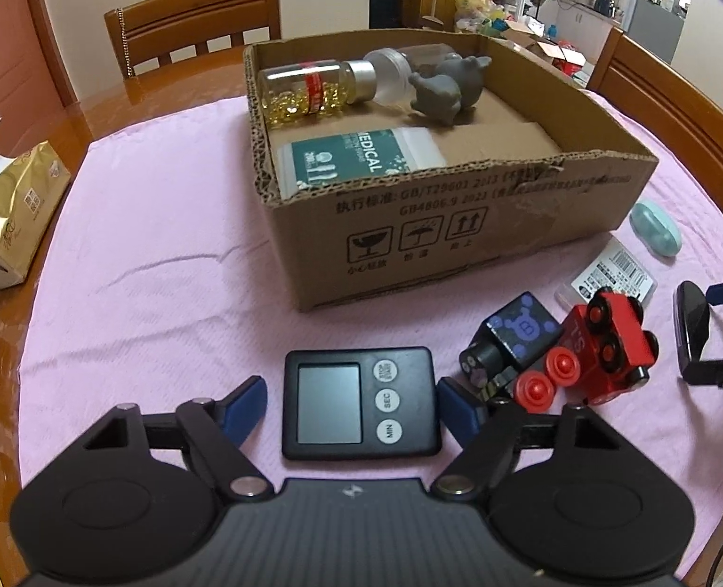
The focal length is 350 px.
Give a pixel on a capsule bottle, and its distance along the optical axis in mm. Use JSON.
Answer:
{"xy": [317, 90], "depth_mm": 237}

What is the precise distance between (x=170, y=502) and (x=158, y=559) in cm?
1.4

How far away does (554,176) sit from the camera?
0.145 metres

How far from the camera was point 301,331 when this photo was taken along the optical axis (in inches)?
6.82

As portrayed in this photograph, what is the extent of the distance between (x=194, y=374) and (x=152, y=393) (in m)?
0.026

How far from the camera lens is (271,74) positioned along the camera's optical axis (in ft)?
0.747

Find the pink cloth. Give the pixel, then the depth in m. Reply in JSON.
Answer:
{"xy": [167, 265], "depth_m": 0.193}

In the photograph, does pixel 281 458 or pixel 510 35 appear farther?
pixel 510 35

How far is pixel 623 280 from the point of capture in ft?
0.618

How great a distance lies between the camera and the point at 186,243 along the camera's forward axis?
0.665 feet

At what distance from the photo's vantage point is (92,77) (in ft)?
4.117

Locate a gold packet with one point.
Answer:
(13, 218)

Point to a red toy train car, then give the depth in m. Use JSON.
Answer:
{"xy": [600, 348], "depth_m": 0.132}

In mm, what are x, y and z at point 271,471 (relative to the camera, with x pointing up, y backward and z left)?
(-76, -133, 38)

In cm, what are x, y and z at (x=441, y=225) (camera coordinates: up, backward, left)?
(3.1, -15.3, -3.6)

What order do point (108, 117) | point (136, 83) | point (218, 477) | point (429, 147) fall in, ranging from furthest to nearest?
1. point (136, 83)
2. point (108, 117)
3. point (429, 147)
4. point (218, 477)

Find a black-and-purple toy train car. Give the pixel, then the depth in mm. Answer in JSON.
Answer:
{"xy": [509, 343], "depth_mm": 141}

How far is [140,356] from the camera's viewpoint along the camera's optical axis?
0.525ft

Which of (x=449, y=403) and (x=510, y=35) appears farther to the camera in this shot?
(x=510, y=35)

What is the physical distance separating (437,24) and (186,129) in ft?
12.281

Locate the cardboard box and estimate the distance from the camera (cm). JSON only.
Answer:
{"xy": [450, 218], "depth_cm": 15.1}

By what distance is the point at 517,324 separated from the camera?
0.147 m

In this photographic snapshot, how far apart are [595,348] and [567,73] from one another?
3561 millimetres
